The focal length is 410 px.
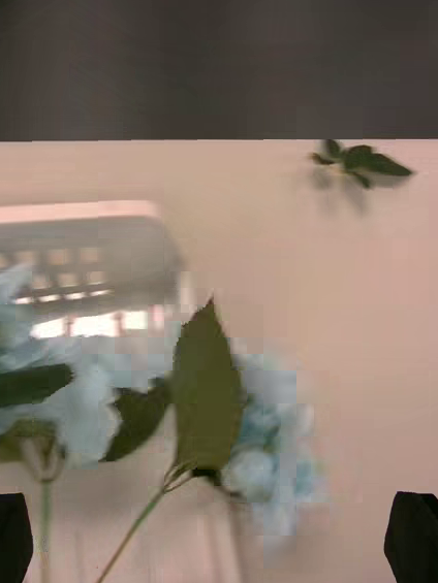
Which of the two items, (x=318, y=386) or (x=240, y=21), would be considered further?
(x=240, y=21)

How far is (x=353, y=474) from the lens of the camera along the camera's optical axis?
0.385 metres

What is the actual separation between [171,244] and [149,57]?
150.7 centimetres

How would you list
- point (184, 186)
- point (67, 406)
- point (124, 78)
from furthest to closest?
point (124, 78)
point (184, 186)
point (67, 406)

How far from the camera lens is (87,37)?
5.075ft

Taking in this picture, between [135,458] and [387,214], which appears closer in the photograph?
[135,458]

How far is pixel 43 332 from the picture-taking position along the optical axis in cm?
37.4

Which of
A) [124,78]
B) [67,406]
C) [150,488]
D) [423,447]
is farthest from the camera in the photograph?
[124,78]

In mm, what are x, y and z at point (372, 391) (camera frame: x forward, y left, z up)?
(419, -159, -104)

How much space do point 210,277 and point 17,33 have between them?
1594mm

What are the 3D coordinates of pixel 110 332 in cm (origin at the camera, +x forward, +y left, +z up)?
(38.6, 10.5, -4.0)

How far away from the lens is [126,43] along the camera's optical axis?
5.161ft

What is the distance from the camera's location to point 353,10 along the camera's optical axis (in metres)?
1.651

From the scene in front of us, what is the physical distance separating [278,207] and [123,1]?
164.9 cm

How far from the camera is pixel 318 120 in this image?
1616 millimetres

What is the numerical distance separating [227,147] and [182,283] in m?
0.212

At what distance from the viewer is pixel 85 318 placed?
38.7 cm

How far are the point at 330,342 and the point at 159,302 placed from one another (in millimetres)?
184

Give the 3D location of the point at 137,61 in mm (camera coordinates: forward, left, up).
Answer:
(1550, 308, 876)

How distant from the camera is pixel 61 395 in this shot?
0.250m

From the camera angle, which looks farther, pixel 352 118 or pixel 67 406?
pixel 352 118

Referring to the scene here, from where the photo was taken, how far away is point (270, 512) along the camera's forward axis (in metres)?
0.306

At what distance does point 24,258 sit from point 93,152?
19.4 centimetres
